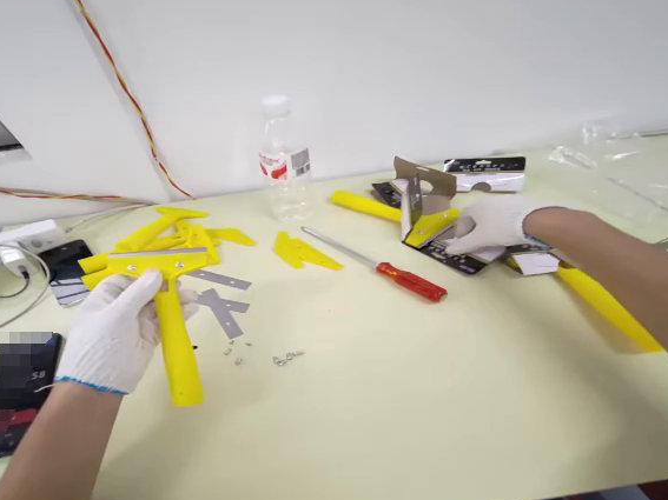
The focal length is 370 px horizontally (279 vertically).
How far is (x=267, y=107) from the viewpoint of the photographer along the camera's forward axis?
0.45 m

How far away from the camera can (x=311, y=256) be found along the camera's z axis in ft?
1.71

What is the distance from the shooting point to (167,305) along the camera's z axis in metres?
0.33

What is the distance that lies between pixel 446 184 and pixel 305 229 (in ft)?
0.78

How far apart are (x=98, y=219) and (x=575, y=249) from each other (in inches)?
25.52

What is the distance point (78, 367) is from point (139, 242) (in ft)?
0.95

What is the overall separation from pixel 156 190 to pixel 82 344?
1.458 ft

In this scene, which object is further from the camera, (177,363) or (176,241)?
(176,241)

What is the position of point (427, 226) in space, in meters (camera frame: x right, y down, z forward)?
(0.126, -0.044, 0.559)

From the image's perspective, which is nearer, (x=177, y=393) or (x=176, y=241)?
(x=177, y=393)

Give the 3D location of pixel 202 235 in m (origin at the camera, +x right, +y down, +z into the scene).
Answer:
(-0.200, -0.029, 0.545)

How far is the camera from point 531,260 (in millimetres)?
499

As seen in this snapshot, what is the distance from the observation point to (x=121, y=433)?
31.3 centimetres

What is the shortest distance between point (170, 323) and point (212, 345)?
0.317 ft

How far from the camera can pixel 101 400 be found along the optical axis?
0.26 meters

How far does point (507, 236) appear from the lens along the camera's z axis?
42.0cm

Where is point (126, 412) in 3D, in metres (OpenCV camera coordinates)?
(-0.202, 0.211, 0.327)

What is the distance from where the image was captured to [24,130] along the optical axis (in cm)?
48.2

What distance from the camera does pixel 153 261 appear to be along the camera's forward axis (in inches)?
13.29

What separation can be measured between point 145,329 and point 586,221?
428mm
